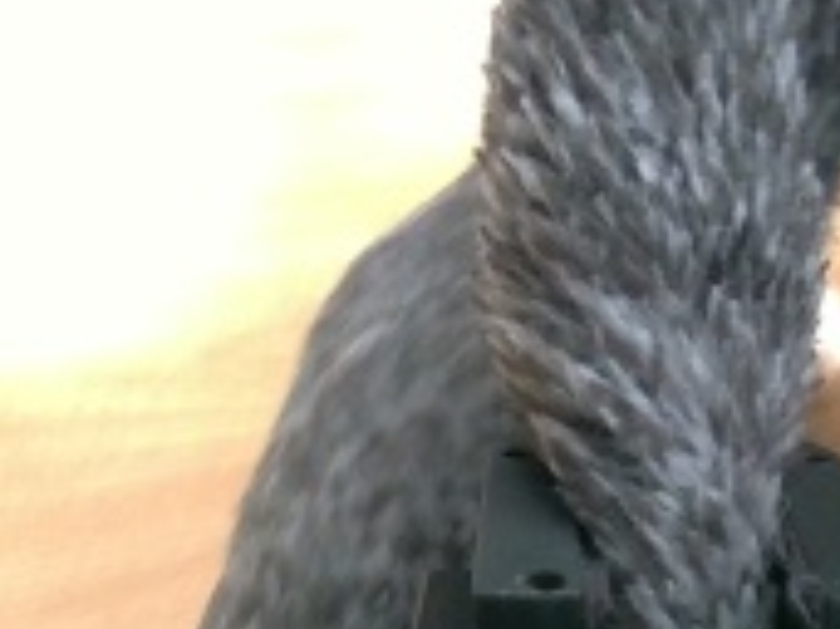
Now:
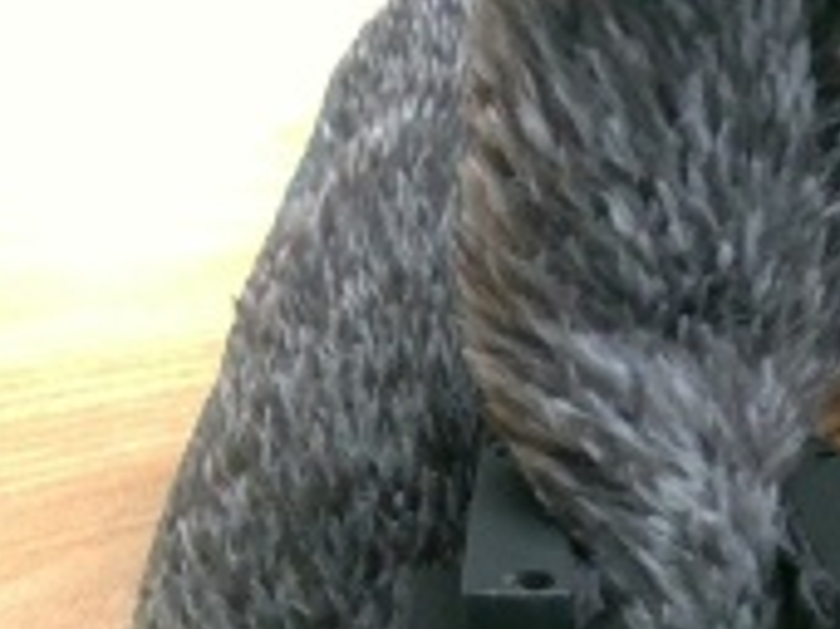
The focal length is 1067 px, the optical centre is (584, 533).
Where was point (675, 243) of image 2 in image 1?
moved
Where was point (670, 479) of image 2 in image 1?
moved
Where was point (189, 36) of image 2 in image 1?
[119, 267]
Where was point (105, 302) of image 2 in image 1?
[45, 544]
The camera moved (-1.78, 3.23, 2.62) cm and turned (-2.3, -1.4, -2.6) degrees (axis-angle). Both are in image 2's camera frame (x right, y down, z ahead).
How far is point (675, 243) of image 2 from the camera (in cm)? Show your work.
In image 1: it moved, so can't triangulate
Depth by eye ≈ 8.7 cm
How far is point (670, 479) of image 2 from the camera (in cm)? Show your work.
In image 1: it moved, so can't triangulate
Depth by eye ≈ 8.8 cm
